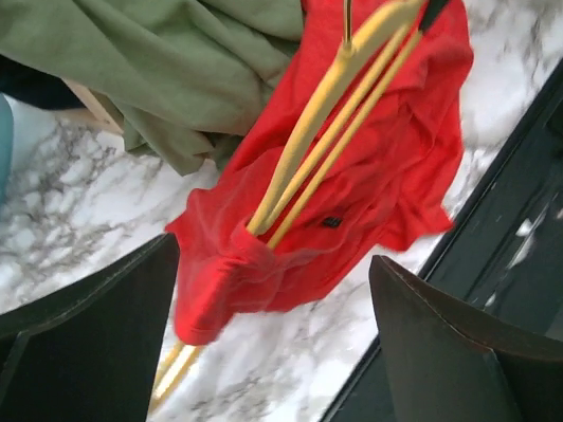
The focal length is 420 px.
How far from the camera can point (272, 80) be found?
1.220 feet

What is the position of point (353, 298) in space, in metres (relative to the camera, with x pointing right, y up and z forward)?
(0.075, -0.090, 0.426)

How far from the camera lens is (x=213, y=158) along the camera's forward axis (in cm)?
43.4

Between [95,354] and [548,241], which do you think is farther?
[548,241]

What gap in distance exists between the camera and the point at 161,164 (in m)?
0.47

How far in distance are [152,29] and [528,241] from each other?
415mm

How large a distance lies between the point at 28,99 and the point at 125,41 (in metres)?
0.19

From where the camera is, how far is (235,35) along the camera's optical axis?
33.9 cm

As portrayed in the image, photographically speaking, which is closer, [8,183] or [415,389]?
[415,389]

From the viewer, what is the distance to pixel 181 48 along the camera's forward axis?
306 millimetres

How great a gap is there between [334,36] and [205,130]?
0.14 m

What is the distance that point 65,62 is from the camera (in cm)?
24.6

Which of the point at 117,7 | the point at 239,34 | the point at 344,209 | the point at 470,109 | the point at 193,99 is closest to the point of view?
the point at 117,7

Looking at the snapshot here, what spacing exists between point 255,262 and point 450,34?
404 millimetres

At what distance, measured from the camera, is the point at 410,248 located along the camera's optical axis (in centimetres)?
43.8

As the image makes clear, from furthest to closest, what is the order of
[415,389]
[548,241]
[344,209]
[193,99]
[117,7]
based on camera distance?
[548,241] > [344,209] > [193,99] > [117,7] > [415,389]

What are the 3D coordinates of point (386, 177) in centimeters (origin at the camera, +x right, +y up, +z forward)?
(10.8, 3.5, 42.4)

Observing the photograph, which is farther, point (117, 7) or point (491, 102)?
point (491, 102)

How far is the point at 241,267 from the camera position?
0.20m

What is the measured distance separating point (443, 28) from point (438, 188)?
0.18m

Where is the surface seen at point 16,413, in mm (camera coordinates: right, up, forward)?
(-40, -30, 62)

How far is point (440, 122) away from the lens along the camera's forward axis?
44.9cm

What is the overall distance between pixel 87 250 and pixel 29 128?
0.17 metres
